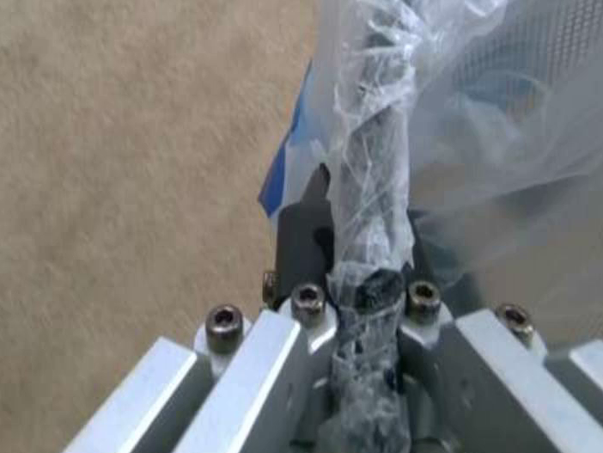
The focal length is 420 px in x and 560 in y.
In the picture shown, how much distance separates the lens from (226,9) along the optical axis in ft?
1.95

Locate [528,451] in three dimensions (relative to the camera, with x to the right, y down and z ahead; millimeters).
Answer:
(39, 29, 72)

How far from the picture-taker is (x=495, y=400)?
0.08 metres

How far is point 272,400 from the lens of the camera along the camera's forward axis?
7.9 centimetres

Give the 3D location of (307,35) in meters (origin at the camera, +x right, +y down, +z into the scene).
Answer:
(0.010, -0.221, 0.632)

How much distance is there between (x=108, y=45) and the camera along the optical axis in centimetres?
51.4

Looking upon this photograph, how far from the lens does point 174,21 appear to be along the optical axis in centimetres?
55.9

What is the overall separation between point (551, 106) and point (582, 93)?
0.50 inches

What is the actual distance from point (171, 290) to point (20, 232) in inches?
6.11

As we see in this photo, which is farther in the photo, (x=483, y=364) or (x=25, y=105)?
(x=25, y=105)

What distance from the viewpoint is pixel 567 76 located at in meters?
0.18

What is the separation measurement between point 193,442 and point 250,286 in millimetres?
412

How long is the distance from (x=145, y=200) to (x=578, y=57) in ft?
1.37

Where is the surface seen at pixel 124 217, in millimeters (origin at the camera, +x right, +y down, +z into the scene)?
(-193, -7, 455)

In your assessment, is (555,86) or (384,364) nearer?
(384,364)

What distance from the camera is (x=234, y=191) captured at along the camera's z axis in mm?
509

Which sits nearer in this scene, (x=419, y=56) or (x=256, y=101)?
(x=419, y=56)

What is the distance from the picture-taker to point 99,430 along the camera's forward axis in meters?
0.07

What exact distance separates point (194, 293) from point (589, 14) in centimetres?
39.0

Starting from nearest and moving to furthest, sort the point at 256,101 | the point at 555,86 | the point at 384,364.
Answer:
the point at 384,364, the point at 555,86, the point at 256,101

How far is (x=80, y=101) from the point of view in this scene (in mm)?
478

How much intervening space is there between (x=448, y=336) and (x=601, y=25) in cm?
14.9

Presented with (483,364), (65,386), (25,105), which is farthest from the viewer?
(25,105)
